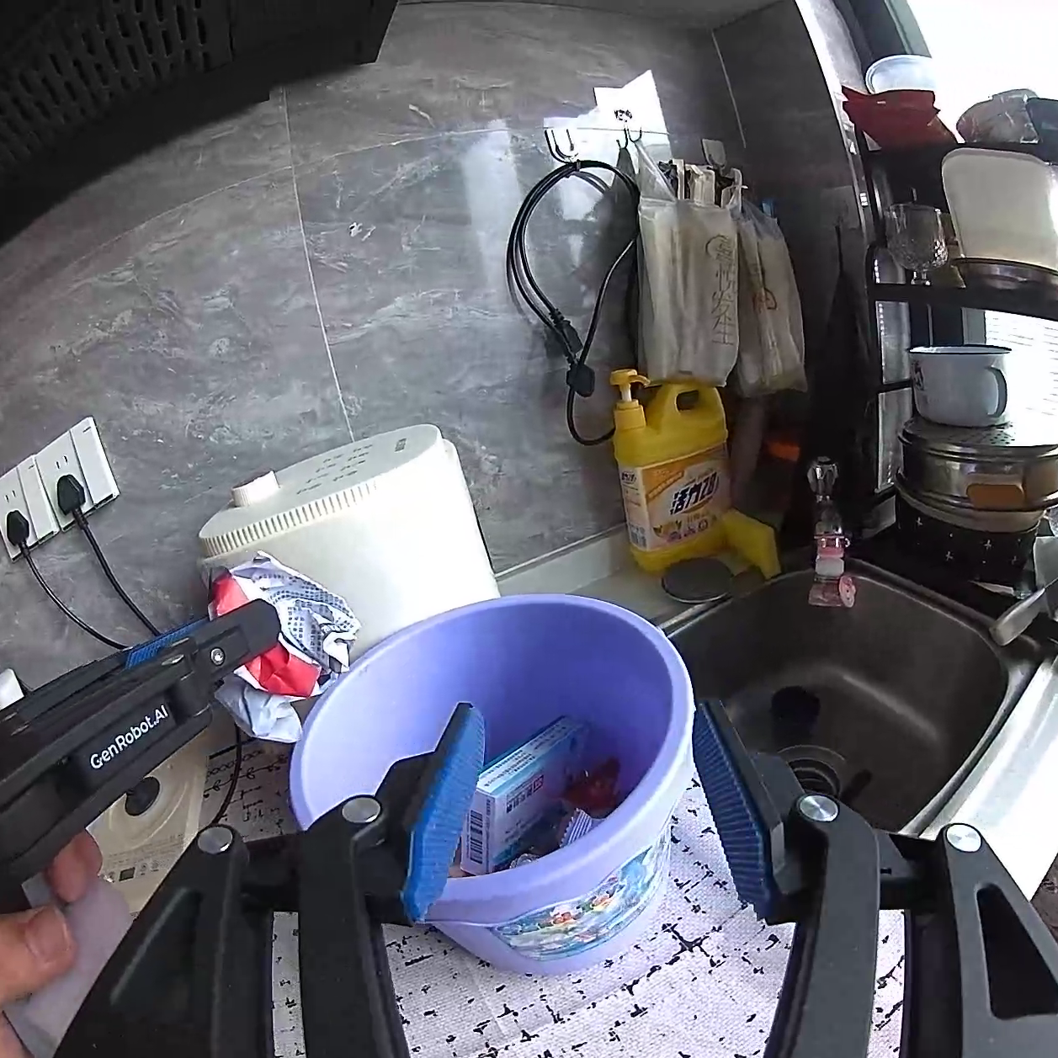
Is the yellow detergent bottle closer to the camera or farther from it than the bucket seen at (530, 662)? farther
Judging by the image, which way, down or up, should the yellow detergent bottle go to reach the bucket seen at (530, 662)? down
